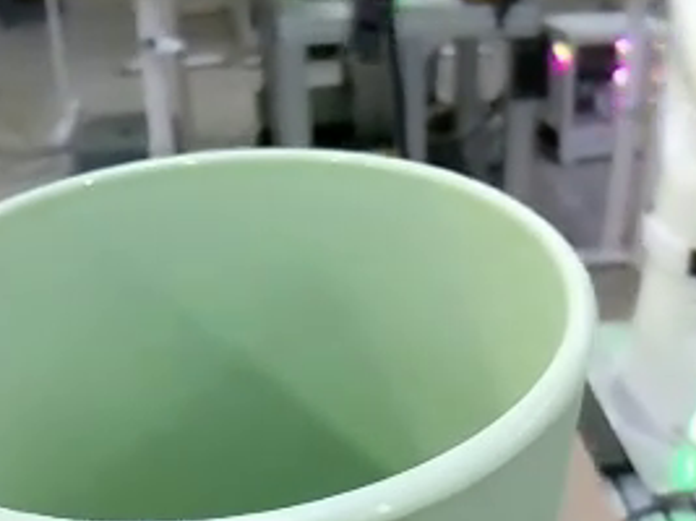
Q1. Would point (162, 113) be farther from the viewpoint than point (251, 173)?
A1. Yes

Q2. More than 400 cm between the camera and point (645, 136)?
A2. No

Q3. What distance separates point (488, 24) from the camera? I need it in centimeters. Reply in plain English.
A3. The depth is 206 cm.

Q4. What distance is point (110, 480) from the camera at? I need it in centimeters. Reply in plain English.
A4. 13 cm or so.

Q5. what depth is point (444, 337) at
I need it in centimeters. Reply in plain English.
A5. It's roughly 12 cm from the lens.

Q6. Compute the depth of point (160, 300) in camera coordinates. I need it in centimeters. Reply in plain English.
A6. I'd say 13 cm.

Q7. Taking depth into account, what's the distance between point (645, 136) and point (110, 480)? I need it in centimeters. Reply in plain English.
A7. approx 242 cm

